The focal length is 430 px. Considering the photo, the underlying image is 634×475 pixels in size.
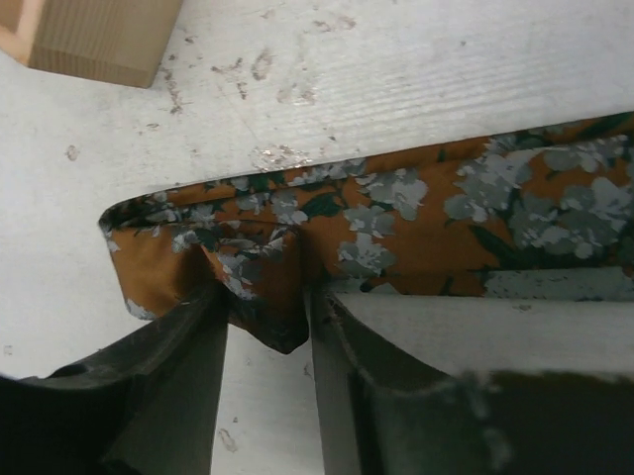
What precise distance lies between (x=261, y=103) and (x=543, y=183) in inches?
3.61

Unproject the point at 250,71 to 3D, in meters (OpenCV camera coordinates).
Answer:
(-0.024, -0.058, 0.150)

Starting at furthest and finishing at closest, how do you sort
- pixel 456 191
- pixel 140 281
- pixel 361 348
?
1. pixel 140 281
2. pixel 456 191
3. pixel 361 348

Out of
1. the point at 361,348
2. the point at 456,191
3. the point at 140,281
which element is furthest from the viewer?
the point at 140,281

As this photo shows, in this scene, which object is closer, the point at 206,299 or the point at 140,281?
the point at 206,299

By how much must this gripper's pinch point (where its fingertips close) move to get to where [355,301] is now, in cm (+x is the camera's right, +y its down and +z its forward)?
(3.1, 0.4, 0.4)

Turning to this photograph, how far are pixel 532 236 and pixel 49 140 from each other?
0.198m

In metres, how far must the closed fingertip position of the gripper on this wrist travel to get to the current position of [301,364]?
0.036

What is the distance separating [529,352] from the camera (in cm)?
13.7

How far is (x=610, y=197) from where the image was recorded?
0.359 ft

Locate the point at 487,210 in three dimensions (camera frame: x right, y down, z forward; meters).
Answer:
(0.045, -0.007, 0.119)

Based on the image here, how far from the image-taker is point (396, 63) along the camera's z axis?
0.440ft

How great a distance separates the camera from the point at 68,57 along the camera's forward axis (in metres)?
0.125

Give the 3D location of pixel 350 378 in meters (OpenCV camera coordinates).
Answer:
(0.005, 0.024, 0.072)

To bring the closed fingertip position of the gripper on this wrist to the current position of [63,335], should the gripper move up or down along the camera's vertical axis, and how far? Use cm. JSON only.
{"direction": "down", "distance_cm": 3.2}

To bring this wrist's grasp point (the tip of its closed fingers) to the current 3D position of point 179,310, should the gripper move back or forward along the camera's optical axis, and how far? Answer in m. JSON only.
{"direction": "back", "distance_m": 0.039}

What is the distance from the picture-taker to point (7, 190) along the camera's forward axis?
20.2 cm

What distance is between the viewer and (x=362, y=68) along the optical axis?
0.137 m

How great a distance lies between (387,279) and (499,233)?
0.115ft

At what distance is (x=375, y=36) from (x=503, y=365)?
111 millimetres

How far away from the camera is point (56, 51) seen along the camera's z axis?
0.395 feet

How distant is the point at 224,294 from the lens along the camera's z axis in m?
0.136

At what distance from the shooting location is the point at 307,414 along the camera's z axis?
0.550 feet

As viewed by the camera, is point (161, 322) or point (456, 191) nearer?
point (161, 322)

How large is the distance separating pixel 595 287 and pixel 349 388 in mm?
86

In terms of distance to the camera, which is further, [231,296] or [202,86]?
[202,86]

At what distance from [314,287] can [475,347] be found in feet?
0.181
